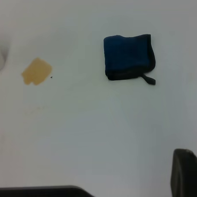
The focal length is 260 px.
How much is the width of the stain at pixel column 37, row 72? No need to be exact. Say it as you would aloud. Seventy-one millimetres
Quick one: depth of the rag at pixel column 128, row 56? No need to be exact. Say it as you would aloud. Five hundred eighty-three millimetres
